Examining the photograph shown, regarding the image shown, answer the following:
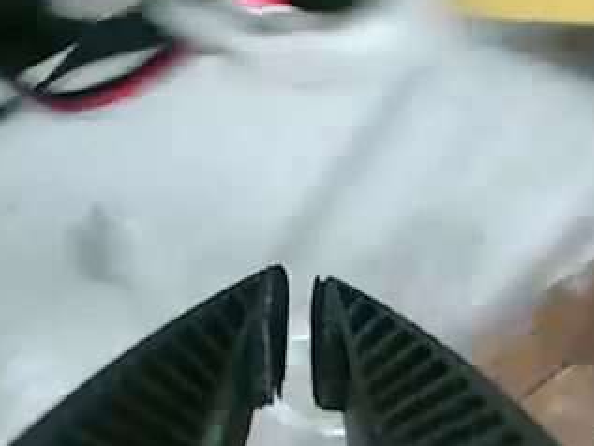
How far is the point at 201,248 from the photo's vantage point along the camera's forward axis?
0.413m

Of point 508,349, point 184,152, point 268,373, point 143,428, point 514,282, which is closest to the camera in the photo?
point 143,428

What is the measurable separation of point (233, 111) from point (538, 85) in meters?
0.203

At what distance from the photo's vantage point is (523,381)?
1.058ft

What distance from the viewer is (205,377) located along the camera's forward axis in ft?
0.366

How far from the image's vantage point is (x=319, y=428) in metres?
0.326

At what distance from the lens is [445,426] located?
0.099 m

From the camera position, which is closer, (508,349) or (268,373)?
(268,373)

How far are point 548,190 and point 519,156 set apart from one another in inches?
1.43

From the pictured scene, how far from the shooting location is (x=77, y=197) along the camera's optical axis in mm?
449

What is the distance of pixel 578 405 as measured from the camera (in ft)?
1.052

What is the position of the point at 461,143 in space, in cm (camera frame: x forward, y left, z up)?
(49.1, -9.7, 4.7)

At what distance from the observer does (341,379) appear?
12.2 cm

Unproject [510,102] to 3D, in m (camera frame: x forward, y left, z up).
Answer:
(0.531, -0.137, 0.077)

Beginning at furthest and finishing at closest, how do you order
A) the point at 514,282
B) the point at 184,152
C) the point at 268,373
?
the point at 184,152 > the point at 514,282 > the point at 268,373

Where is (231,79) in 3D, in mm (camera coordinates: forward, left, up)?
(558, 44, 95)

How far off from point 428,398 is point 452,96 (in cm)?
45.3

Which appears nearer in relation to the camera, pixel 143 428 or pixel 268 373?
pixel 143 428

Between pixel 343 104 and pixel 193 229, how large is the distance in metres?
0.154

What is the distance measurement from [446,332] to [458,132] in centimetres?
17.4

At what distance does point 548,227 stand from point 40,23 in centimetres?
33.4

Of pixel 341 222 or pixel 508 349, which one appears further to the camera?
pixel 341 222

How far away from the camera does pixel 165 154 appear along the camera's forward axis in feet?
1.581
